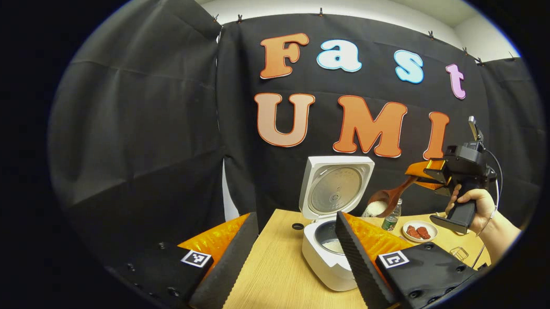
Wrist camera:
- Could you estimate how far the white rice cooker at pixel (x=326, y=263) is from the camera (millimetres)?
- That's 303 millimetres.
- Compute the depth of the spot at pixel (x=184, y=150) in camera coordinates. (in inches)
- The camera is 25.4 inches from the spot at pixel (x=184, y=150).
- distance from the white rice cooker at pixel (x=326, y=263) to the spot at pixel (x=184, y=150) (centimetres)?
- Looks like 68.2 centimetres.
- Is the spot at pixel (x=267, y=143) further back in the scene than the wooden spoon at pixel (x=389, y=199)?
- Yes.
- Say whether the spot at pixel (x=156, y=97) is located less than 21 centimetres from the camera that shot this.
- No.
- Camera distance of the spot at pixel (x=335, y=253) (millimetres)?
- Approximately 326 millimetres.
